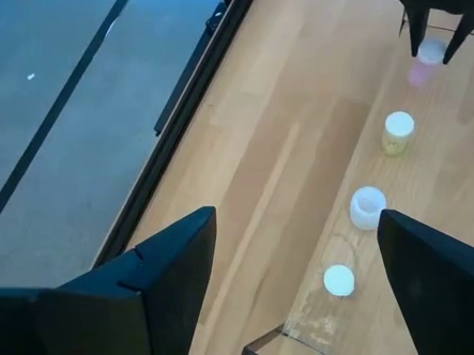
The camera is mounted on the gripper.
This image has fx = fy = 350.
| object width the white cap near (339, 276) | 2.6 centimeters. |
| d(the white cap near (339, 276), the pink bottle near (431, 48)) | 24.1 centimeters. |
| the pink bottle distance from viewpoint | 34.5 centimeters. |
